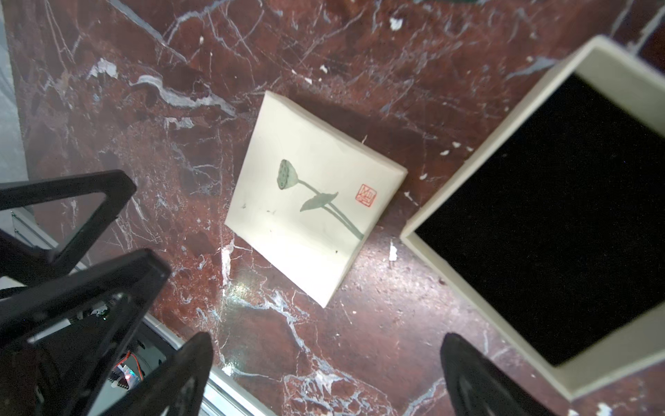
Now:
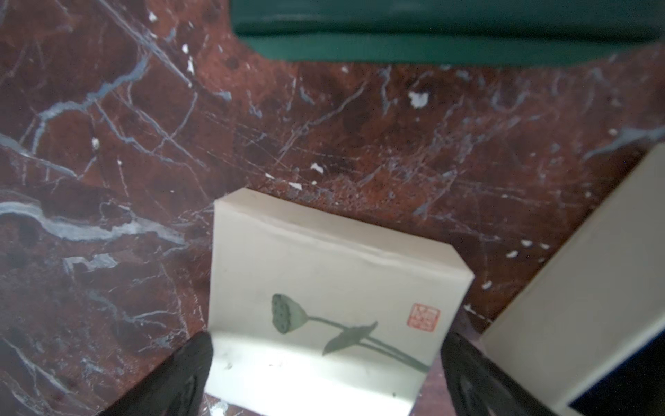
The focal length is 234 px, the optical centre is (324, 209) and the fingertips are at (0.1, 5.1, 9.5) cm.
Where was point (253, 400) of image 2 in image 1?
[251, 236]
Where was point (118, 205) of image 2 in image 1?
[204, 84]
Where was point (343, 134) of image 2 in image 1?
[344, 45]
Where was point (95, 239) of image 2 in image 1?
[185, 106]
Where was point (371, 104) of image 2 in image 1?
[365, 25]
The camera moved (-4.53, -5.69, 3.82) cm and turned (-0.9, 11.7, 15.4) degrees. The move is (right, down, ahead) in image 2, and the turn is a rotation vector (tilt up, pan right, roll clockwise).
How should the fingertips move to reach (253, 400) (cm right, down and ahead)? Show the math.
In image 1: (251, 236)
Lens distortion: small, but non-square pixels can throw off triangulation
Estimated depth ~ 10.1 cm
Right of the camera ~ -3.1 cm
Down from the camera ~ 7.7 cm
From the fingertips = (right, down, depth) - fingertips = (-3.1, 7.7, 10.1) - (0.1, 5.1, 9.5) = (-3.2, 2.6, 0.6) cm
Is that point where the fingertips would close? no
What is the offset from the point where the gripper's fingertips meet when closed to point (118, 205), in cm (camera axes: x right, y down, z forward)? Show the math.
In image 1: (204, 84)
Lens distortion: small, but non-square pixels can throw off triangulation
Estimated depth ~ 11.2 cm
Right of the camera = (x - centre x) * depth / focal length = (118 - 324) * 11.2 / 234 = -9.9 cm
Down from the camera = (y - centre y) * depth / focal length = (205 - 209) * 11.2 / 234 = -0.2 cm
From the fingertips = (right, down, depth) - fingertips = (-9.9, -0.2, 11.2) - (0.1, 5.1, 9.5) = (-10.0, -5.3, 1.7) cm
Is that point where the fingertips would close? no
